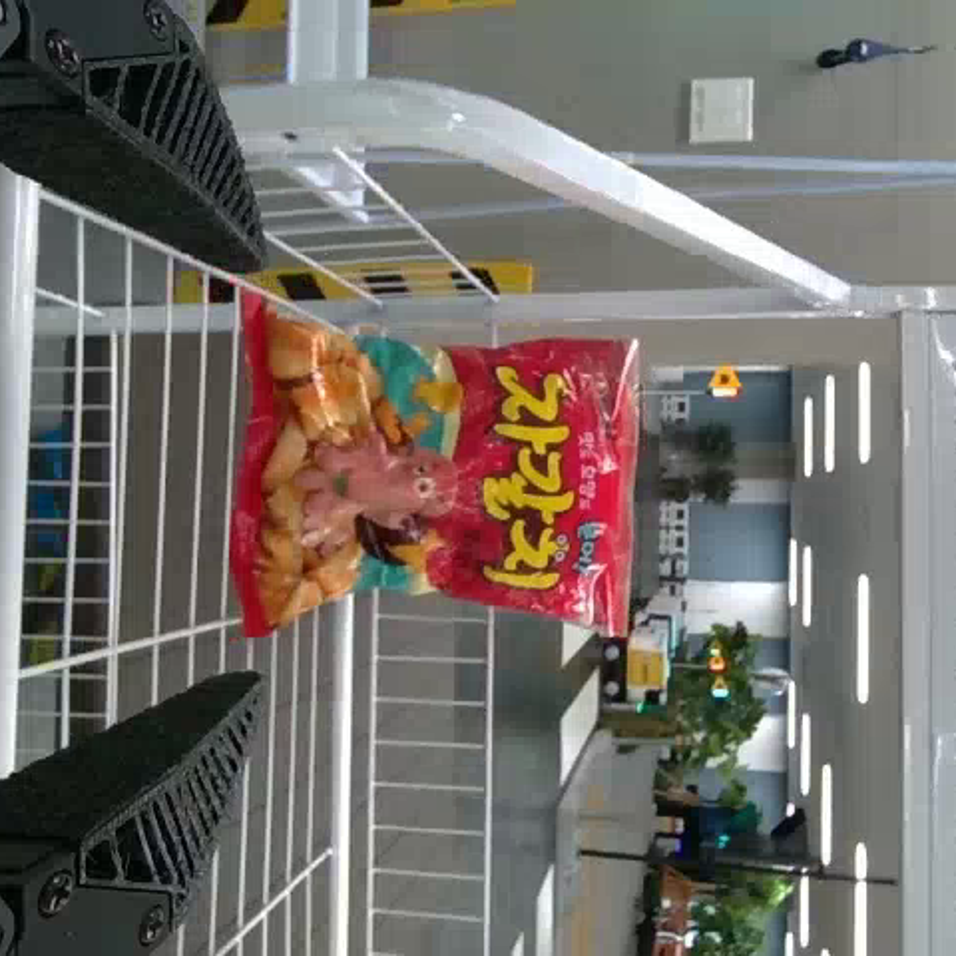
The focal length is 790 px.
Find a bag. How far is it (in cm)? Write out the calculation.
Location: (463, 473)
Edge pixels: (242, 464), (632, 485)
Span in the image = sqrt((632 - 242)**2 + (485 - 464)**2) = 391 px
Actual span ~ 21.5 cm
Distance = focal length * actual span / span in the image = 790 * 21.5 / 391 = 43.4 cm
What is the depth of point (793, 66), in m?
1.46
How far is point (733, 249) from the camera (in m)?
0.36
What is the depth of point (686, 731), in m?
8.16
